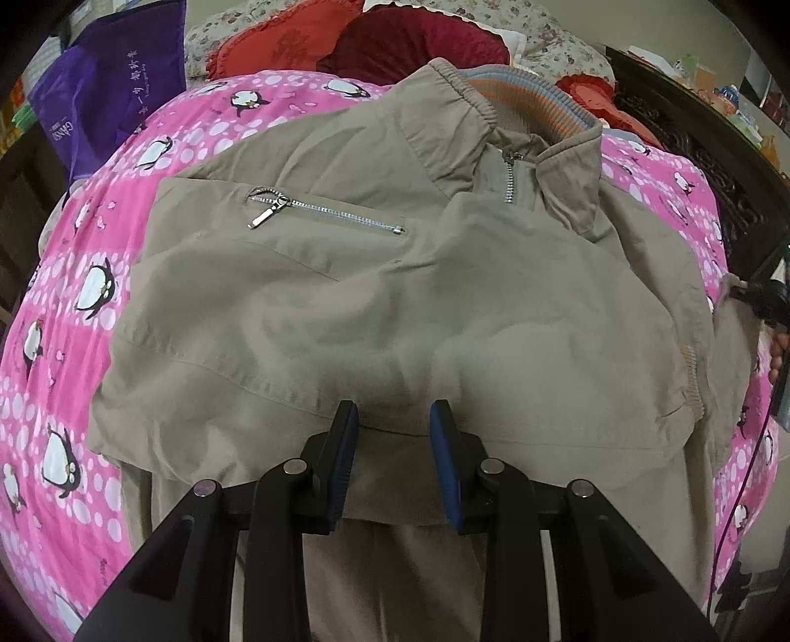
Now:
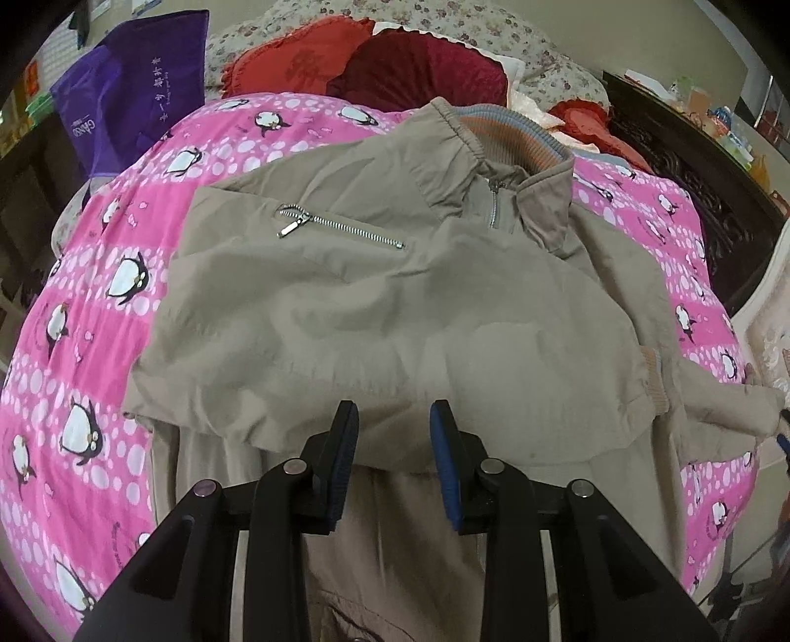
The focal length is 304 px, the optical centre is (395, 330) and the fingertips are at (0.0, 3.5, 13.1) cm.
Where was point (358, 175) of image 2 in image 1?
[344, 147]
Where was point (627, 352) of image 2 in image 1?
[667, 352]
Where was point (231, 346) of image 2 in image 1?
[194, 368]
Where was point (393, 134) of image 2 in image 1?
[385, 98]
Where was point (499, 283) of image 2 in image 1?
[524, 275]
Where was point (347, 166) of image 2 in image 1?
[331, 138]
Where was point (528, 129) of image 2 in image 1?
[545, 91]
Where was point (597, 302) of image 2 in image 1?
[634, 293]
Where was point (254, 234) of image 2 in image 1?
[221, 227]
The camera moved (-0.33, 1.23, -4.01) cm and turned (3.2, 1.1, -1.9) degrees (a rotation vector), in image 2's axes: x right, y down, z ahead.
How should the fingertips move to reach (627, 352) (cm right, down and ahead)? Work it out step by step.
Same point in image 1: (667, 352)
Lens distortion: too large to triangulate
Depth: about 17.3 cm
Right of the camera: about 16.8 cm
Down from the camera: about 1.6 cm
From the fingertips = (right, down, depth) - fingertips = (16.8, 1.6, 17.3) - (0.0, 3.5, 13.1) = (16.8, -1.9, 4.2) cm
Between the fingers? no
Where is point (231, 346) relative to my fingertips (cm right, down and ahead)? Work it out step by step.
Same point in image 1: (194, 368)
Lens distortion: too large to triangulate
Depth: about 15.5 cm
Right of the camera: about -9.3 cm
Down from the camera: about 0.9 cm
From the fingertips = (right, down, depth) - fingertips = (-9.3, 0.9, 15.5) - (0.0, 3.5, 13.1) = (-9.3, -2.6, 2.4) cm
Between the fingers? no
